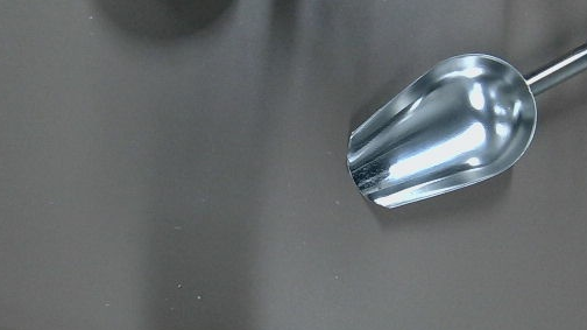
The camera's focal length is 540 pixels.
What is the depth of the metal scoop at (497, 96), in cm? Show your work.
True size ≈ 8.4 cm
Edges: (483, 55), (518, 158)
Size in the image = √((518 - 483)² + (158 - 55)²) = 109 px
Distance = focal length × true size / size in the image = 540 × 8.4 / 109 = 41.6 cm
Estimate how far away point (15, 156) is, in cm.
47.4
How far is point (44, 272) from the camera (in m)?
0.469
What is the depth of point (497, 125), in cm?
42.4
